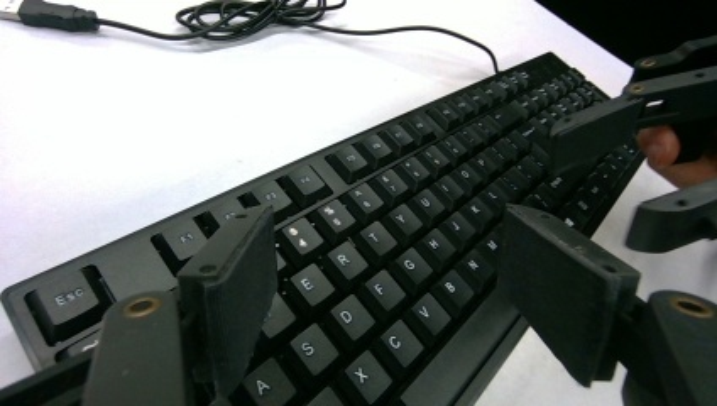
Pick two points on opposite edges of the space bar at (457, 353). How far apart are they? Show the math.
Physical size ≈ 1.5 cm
Endpoints: (447, 345), (475, 369)
Size in pixels = sqrt((475 - 447)^2 + (369 - 345)^2) = 37 px
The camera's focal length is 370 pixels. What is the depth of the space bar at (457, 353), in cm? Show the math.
Depth = focal length * physical size / size in pixels = 370 * 1.5 / 37 = 15.0 cm
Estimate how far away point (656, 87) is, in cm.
16.2
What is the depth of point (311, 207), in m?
0.164
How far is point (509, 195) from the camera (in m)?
0.210
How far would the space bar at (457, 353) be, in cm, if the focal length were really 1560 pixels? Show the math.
Depth = focal length * physical size / size in pixels = 1560 * 1.5 / 37 = 63.2 cm
